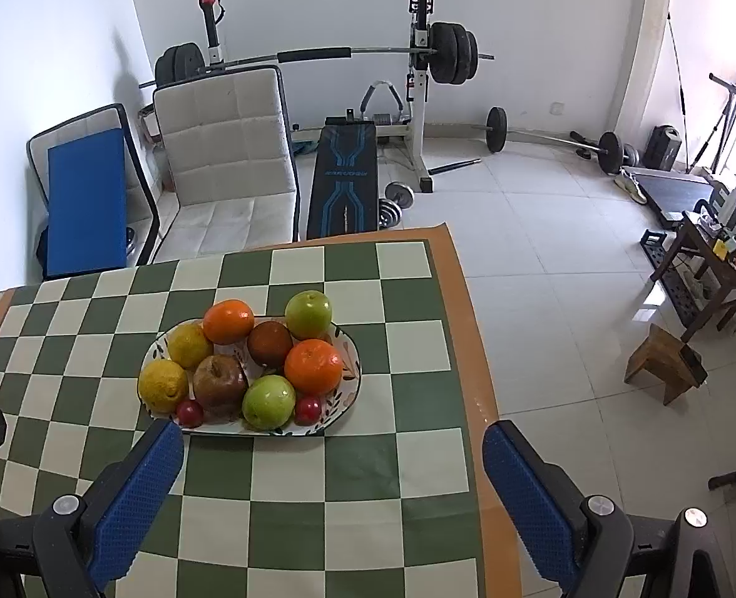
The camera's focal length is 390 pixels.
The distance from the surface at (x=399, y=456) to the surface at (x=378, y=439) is 0.03 metres.
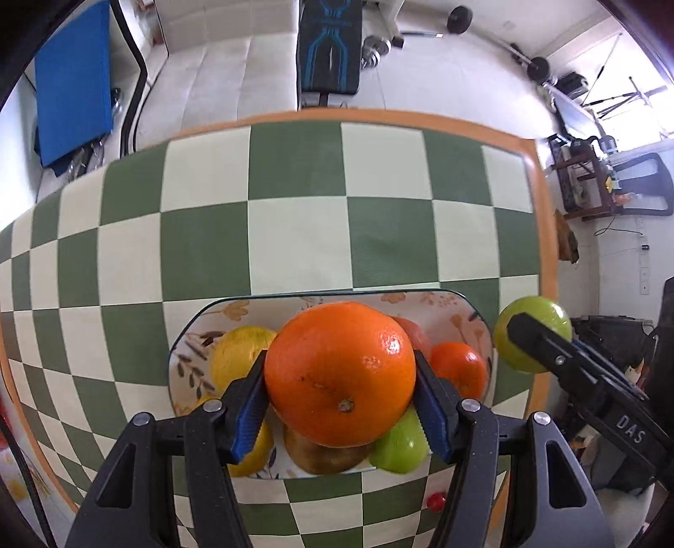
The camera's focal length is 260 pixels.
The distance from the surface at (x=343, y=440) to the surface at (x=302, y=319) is 0.05 metres.
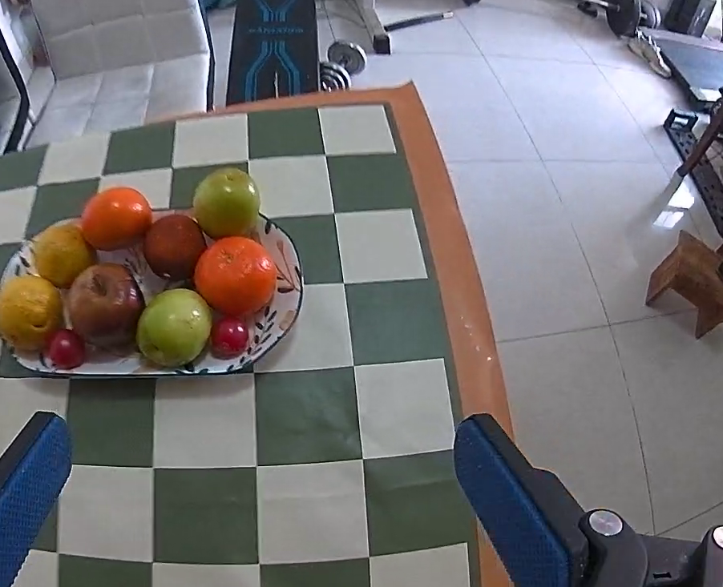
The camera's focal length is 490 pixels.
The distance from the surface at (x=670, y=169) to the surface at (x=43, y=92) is 2.07 metres.
